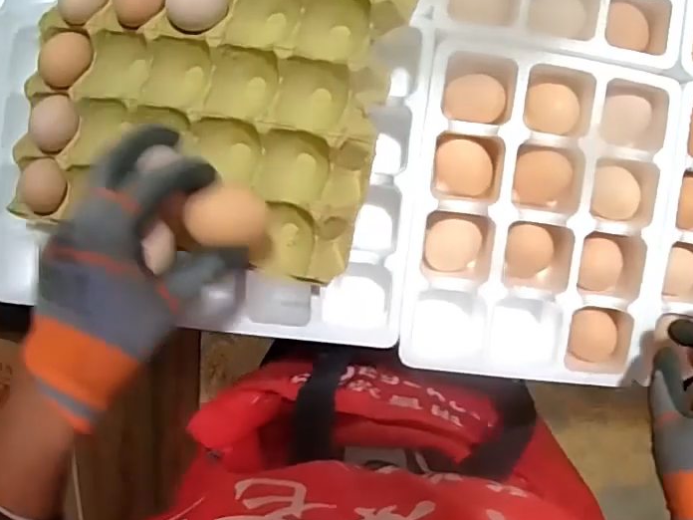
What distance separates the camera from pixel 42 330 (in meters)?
0.288

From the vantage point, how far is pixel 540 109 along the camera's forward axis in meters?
0.444

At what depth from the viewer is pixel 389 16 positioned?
15.02 inches

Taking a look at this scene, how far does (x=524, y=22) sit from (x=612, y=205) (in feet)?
0.507

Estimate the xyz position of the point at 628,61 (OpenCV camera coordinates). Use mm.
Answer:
(197, -151, 397)

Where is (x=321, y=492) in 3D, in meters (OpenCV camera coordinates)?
(-0.015, 0.106, 0.269)

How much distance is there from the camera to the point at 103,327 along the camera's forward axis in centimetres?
28.6

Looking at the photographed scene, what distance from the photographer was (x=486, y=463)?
0.363 meters

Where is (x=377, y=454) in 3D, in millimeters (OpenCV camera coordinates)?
(16, 113, 347)

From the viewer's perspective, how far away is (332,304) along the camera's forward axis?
489 mm

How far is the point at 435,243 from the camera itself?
462 mm

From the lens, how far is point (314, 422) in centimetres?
37.7

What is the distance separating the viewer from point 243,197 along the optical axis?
34.6cm
